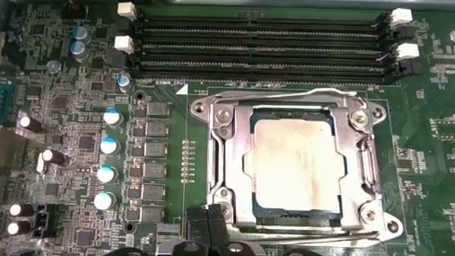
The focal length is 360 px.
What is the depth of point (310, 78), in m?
0.192
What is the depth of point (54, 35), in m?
0.205
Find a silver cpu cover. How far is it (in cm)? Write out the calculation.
Pixel: (293, 155)
Opposite edges: (207, 171), (377, 166)
Span in pixels = sqrt((377 - 207)^2 + (171 - 166)^2) = 170 px
True span: about 8.3 cm
Distance from the camera = focal length * true span / span in pixels = 360 * 8.3 / 170 = 17.6 cm
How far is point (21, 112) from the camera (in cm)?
19.0
